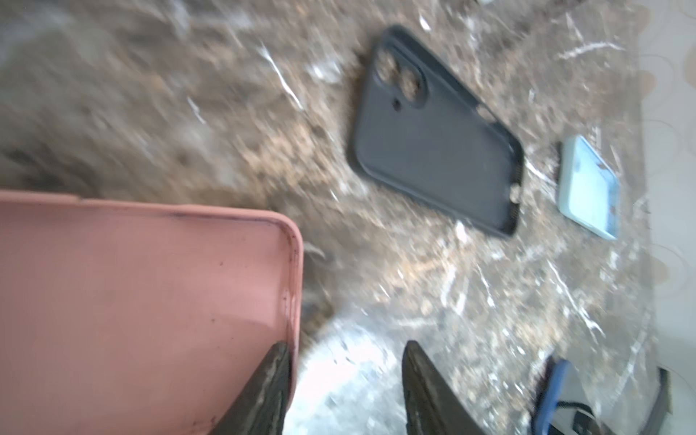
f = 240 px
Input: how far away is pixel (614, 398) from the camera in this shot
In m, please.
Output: Pixel (614, 398) sits 0.311 m from the camera.
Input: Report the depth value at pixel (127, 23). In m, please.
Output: Looking through the camera, pixel (127, 23) is about 0.078 m away.
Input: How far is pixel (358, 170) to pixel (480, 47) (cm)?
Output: Measured point to point, pixel (358, 170) and pixel (480, 47) are 14.8 cm apart.
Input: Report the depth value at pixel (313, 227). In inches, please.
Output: The camera is separated from pixel (313, 227) by 4.3 in.
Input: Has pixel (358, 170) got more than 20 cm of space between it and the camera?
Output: no
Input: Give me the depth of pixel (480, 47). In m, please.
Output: The camera sees pixel (480, 47) at a depth of 0.179 m.
